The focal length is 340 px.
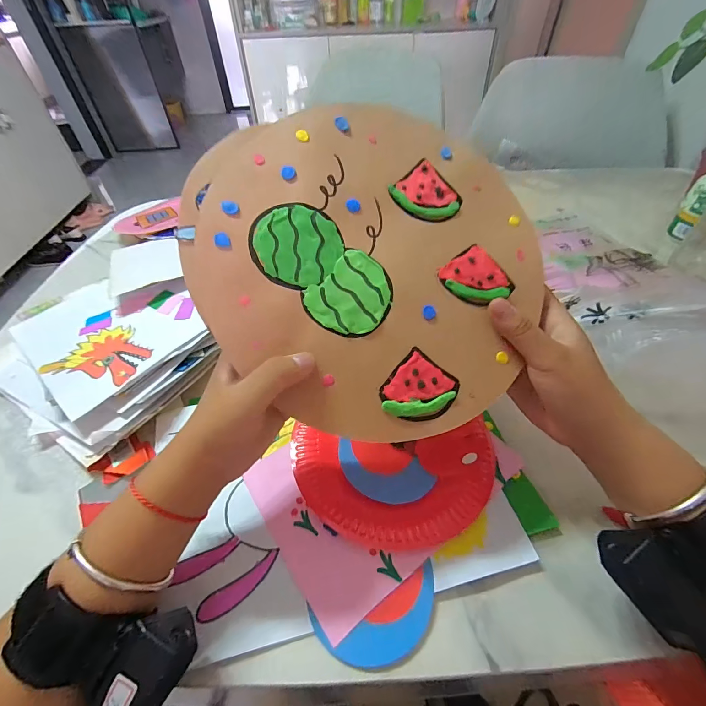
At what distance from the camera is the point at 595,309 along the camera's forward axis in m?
0.34

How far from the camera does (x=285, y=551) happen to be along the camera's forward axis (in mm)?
265

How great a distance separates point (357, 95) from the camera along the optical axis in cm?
103.7

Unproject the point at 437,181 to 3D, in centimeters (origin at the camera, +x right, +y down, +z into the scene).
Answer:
(6.4, -12.9, 26.0)

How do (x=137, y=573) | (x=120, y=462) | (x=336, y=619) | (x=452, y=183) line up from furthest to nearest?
(x=120, y=462) > (x=452, y=183) > (x=336, y=619) > (x=137, y=573)

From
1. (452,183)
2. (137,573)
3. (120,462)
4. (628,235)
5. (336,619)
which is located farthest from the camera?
(628,235)

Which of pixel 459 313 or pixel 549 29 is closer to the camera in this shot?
pixel 459 313

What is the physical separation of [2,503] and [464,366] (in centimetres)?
41.0

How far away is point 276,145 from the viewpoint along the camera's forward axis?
0.24 m

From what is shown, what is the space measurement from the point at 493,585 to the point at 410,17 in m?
2.56

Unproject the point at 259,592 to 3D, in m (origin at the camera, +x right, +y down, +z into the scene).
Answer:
(-0.068, 0.175, 0.250)

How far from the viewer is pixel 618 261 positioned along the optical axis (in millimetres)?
474

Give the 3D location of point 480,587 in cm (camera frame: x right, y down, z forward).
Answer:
(9.3, 17.1, 25.0)

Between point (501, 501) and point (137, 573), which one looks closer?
point (137, 573)

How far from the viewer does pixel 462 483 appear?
285 millimetres

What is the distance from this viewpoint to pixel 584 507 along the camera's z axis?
293mm

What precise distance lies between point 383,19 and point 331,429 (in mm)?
2458

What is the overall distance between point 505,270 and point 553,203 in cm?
55.0

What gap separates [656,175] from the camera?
71.3cm

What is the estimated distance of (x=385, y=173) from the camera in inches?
9.88

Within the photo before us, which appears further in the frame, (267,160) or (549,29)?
(549,29)

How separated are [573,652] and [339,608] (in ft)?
0.51

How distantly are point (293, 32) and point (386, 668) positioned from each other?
243.9 cm
